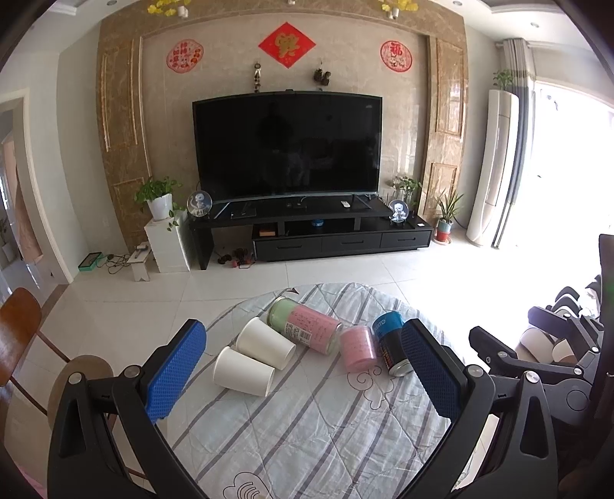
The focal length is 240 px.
What's the distance to pixel (341, 400) from the camera position?
a: 0.33 m
b: 0.68 m
a: 0.33 m
Estimate the real-world distance between pixel (247, 342) and pixel (189, 97).
a: 1.89 m
b: 13.28 m
c: 3.62 m
d: 6.94 m
a: 1.89 m
Looking at this photo, what's the depth of pixel (500, 231)?
a: 2.82 m
b: 1.95 m
c: 1.35 m
b: 1.95 m
Please report the distance between the lens and pixel (388, 66).
a: 1.44 m
b: 0.66 m
a: 1.44 m
dist pixel (500, 231) to pixel (332, 258)?
a: 2.00 m
b: 6.09 m
c: 3.49 m
d: 10.64 m
a: 2.00 m
